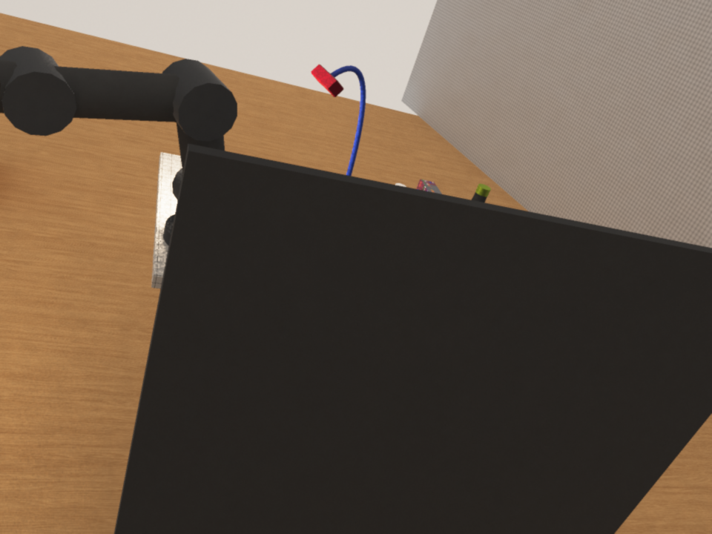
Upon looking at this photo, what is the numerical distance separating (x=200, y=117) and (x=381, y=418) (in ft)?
1.922

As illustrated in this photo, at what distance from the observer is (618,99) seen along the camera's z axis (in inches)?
164.13

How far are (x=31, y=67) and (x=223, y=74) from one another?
15.291 feet

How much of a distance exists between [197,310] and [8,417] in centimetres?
141.4

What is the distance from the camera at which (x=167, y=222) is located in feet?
4.102

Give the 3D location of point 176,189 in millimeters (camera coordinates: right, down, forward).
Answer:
(-351, -151, 1230)

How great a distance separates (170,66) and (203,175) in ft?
1.647

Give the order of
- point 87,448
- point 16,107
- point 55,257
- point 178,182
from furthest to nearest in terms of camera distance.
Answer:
point 55,257
point 87,448
point 178,182
point 16,107

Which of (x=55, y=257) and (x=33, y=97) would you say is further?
(x=55, y=257)

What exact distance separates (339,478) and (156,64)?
186.03 inches

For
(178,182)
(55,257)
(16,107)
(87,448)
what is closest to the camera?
(16,107)

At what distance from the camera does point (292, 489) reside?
104.3 centimetres

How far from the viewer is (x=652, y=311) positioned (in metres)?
0.998

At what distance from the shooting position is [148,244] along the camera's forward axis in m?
2.868

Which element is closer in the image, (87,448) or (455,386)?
(455,386)

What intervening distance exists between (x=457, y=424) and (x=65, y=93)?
2.716 feet

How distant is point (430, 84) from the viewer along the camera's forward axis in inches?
238.85

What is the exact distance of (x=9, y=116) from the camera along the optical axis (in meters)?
0.972

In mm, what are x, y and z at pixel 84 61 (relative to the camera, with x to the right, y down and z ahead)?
(-1989, -1506, 4606)

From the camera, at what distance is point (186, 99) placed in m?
1.040

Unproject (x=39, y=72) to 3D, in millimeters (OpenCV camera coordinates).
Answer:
(-481, -296, 958)

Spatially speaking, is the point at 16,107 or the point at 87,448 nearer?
the point at 16,107

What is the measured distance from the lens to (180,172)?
1233 millimetres
